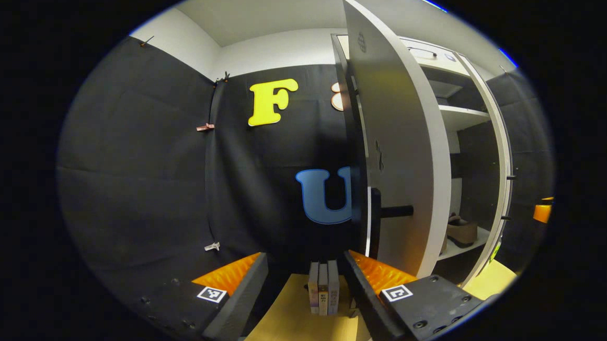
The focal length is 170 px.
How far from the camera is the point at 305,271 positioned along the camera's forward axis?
2.691 ft

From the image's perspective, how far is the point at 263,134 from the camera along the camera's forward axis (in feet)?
2.792

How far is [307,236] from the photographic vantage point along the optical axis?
83.9 centimetres

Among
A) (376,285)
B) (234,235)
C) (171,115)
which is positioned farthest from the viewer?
(234,235)

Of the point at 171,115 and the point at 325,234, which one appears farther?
the point at 325,234

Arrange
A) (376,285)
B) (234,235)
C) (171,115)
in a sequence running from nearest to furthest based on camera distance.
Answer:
(376,285)
(171,115)
(234,235)

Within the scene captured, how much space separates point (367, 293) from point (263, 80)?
1.129 meters

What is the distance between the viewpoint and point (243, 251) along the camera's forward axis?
2.553ft

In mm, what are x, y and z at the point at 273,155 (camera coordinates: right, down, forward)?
(-156, -86, 849)

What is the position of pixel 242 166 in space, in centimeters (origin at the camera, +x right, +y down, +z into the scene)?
(-31.6, -2.6, 82.2)

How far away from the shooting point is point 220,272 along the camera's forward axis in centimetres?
8.8

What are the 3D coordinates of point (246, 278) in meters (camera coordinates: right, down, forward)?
(-0.039, 0.084, 0.087)

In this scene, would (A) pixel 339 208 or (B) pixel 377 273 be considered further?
(A) pixel 339 208

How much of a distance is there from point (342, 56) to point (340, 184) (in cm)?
66.7

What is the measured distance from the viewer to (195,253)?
1.882 ft

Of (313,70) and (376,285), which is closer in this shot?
(376,285)

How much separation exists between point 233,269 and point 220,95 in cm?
106.7

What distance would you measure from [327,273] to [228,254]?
551mm

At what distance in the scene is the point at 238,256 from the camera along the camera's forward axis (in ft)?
2.488

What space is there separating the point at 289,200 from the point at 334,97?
69.8 centimetres

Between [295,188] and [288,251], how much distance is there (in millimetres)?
411

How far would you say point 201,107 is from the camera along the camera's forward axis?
75.1 cm

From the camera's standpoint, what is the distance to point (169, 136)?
54.4 centimetres
